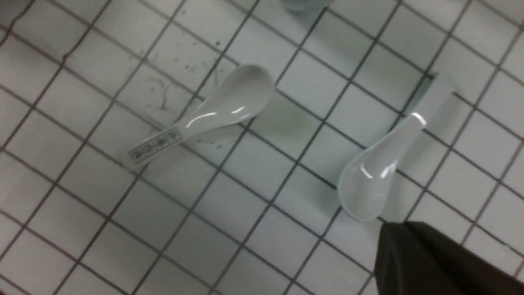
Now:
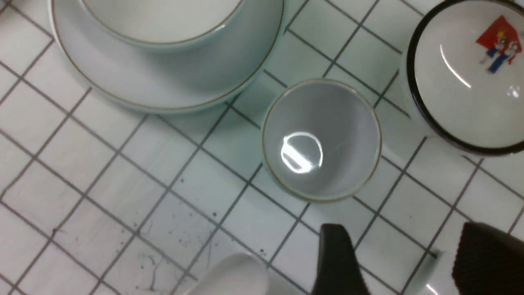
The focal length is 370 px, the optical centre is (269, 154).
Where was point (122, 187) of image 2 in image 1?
[127, 16]
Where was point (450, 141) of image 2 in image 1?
out of view
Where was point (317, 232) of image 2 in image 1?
[319, 58]
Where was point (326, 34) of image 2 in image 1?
out of view
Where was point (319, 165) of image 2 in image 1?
out of view
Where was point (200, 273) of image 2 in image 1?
[208, 95]
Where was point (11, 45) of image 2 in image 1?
out of view
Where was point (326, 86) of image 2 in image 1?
out of view
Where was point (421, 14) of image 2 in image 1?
out of view
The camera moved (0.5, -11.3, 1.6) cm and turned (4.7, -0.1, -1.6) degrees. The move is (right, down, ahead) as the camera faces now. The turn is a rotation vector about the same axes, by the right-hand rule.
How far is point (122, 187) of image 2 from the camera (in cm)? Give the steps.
In image 1: (127, 16)
Lens distortion: small
With the camera's turn undone = (127, 16) rotated by (-4.7, 0.1, 1.6) degrees = (135, 46)
Shift in y = 46 − 187 = -141 px
Pixels from centre = 46 − 154 = -108 px
Depth = (focal length × move down − pixels from centre × move ahead) / shift = (370 × (-11.3) − (-108) × 1.6) / (-141) = (-4181 − (-172.8)) / (-141) = -4008.2 / (-141) = 28.4 cm
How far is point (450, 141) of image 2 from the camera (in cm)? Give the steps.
In image 1: out of view, so can't triangulate
Depth ≈ 25.2 cm
